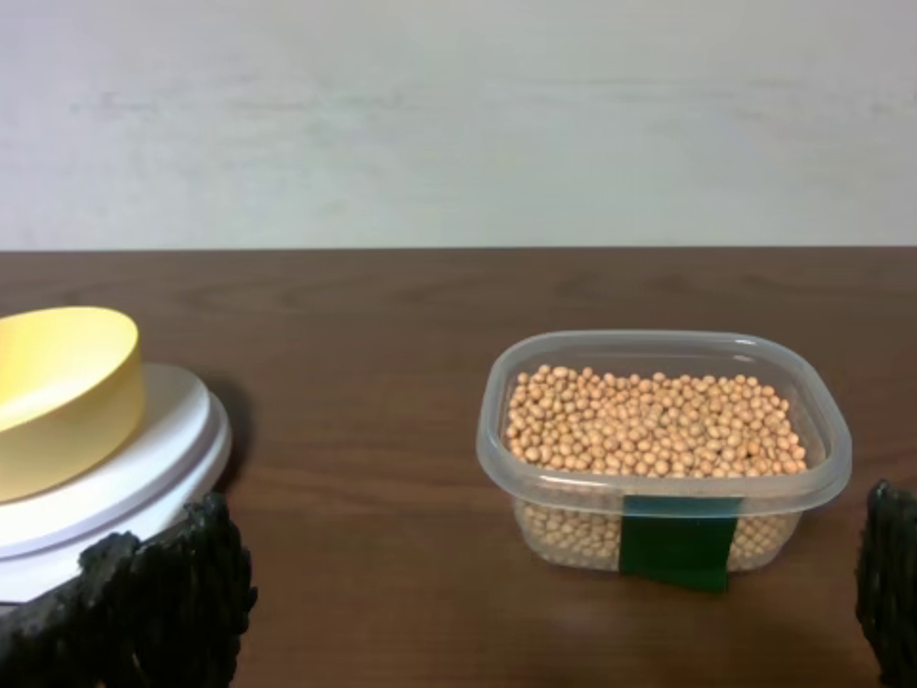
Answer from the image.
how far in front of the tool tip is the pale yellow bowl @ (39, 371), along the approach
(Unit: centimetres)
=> 22.3 centimetres
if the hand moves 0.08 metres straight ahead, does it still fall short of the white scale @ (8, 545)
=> yes
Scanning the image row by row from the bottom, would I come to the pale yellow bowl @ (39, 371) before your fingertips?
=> no
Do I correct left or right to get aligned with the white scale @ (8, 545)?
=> left
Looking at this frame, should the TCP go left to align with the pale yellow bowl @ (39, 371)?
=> yes
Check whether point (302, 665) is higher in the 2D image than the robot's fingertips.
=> no
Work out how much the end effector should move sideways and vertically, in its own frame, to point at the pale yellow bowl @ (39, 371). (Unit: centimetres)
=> 27.5 centimetres to the left, 8.3 centimetres down
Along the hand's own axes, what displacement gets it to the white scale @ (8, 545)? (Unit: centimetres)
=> 23.0 centimetres to the left, 11.9 centimetres down, 13.0 centimetres forward
